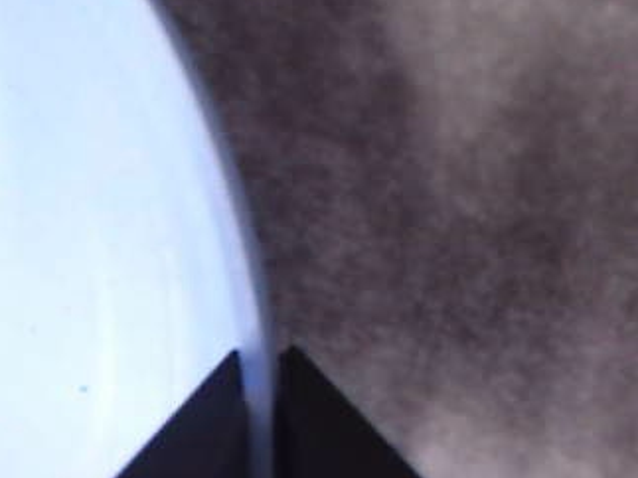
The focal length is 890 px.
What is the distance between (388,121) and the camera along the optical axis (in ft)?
0.409

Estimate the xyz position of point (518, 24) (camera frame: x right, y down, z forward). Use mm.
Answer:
(25, -27, 114)

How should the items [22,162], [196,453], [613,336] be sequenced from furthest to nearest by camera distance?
[22,162] → [613,336] → [196,453]

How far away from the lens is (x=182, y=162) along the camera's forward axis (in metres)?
0.125

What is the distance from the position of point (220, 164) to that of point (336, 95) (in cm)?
3.1

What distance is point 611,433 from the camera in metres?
0.121

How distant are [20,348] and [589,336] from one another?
9.0 cm

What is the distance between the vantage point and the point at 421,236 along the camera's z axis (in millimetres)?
126

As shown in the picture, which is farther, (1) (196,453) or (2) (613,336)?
(2) (613,336)

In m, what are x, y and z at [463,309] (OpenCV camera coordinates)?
(0.020, 0.010, 0.126)

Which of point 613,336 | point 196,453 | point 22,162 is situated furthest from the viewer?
point 22,162

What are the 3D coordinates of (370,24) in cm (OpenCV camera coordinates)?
(0.7, -3.0, 12.3)

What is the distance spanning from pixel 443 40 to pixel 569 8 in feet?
0.054

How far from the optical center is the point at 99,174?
0.133m

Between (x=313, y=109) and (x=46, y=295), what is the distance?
0.054 metres

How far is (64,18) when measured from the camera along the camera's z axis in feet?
0.413

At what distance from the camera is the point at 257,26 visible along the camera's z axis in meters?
0.130

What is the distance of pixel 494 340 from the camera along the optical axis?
0.410ft

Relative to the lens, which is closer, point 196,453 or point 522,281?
point 196,453

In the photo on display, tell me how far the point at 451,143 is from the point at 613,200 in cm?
2.2

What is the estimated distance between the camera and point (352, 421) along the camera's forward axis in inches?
4.04

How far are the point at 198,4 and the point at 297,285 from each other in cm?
4.6
